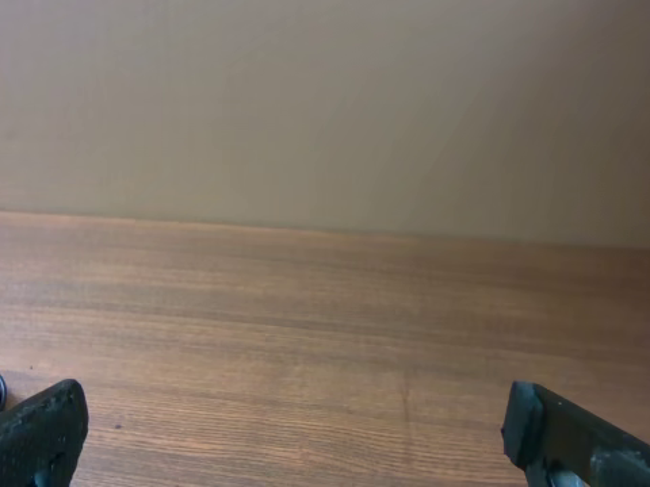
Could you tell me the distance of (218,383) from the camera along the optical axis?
1.158ft

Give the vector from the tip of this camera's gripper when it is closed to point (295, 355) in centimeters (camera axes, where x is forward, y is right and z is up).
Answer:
(29.5, -2.1, -6.5)

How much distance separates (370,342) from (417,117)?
0.307m

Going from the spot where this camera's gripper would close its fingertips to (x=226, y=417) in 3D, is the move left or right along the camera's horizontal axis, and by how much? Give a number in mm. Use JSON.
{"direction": "left", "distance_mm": 68}

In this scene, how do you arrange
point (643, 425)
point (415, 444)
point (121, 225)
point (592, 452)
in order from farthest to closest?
point (121, 225)
point (643, 425)
point (415, 444)
point (592, 452)

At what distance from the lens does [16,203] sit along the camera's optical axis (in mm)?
636

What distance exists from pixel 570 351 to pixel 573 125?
301 millimetres

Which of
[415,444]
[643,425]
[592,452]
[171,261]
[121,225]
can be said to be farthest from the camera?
[121,225]

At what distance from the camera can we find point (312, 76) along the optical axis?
21.59 inches

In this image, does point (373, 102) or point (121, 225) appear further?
point (121, 225)

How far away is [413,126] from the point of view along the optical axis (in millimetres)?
571

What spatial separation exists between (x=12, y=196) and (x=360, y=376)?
592 mm

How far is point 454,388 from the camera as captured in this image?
0.364 metres

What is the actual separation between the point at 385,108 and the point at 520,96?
0.544 feet

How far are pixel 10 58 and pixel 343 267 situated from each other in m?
0.509

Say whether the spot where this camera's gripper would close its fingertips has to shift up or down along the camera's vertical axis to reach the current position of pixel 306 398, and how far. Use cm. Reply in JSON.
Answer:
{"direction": "down", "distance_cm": 8.7}

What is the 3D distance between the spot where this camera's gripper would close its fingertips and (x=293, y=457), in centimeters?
23.0

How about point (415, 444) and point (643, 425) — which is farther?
point (643, 425)

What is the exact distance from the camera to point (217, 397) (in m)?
0.339

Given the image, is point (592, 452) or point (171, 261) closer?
point (592, 452)

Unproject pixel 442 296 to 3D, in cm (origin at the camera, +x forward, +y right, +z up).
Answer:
(49.0, 12.8, -5.9)

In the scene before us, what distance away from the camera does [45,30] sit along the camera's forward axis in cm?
53.1

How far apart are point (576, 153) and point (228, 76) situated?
0.458 meters

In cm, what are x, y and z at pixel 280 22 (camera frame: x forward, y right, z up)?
(52.2, -5.3, 26.5)

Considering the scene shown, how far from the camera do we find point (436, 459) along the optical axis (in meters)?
0.303

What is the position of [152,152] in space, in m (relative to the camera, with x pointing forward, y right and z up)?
(0.597, -0.239, 0.127)

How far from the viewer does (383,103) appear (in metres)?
0.560
